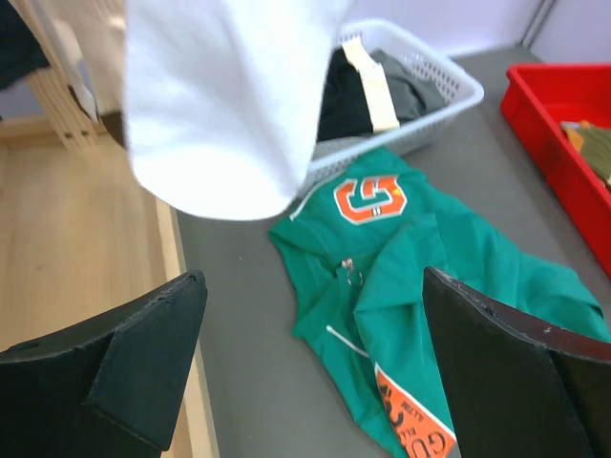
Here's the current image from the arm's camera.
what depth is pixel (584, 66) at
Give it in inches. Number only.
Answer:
25.5
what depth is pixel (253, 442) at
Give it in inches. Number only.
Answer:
14.0
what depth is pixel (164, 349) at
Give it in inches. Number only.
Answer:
4.3
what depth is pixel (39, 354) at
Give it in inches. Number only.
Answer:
2.6
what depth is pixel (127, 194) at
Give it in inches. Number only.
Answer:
20.4
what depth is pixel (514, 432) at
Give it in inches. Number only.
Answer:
3.2
